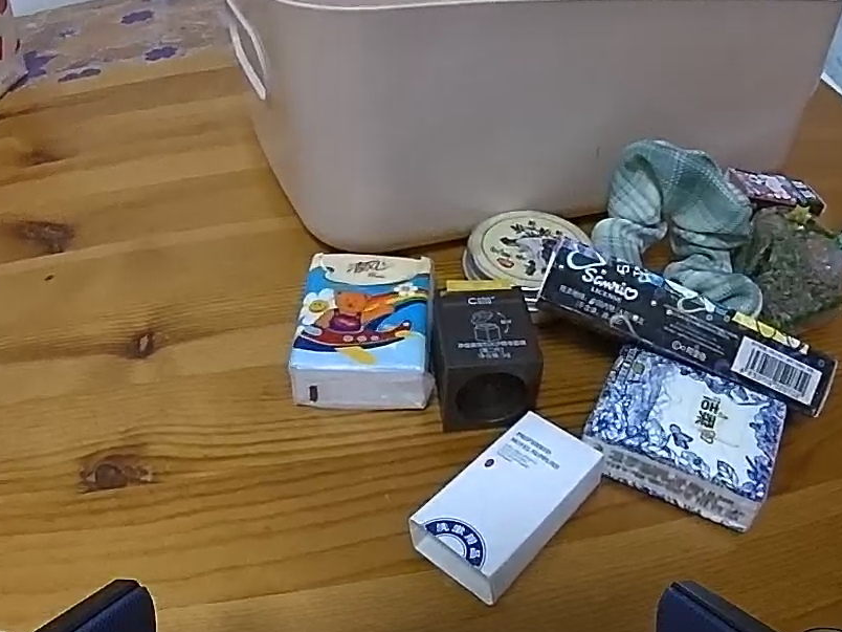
- Can you confirm whether the black cube box @ (484, 361) is narrower than 9 centimeters?
1) No
2) Yes
- 2
- Direction check: does moving the long black carton @ (688, 324) to the cartoon tissue pack @ (358, 334) mean going left or right in the image?
1) right
2) left
- 2
- Imagine someone sliding the blue-patterned tissue pack @ (688, 450) over to the white box @ (505, 507). Right or left, in the image?
1) left
2) right
- 1
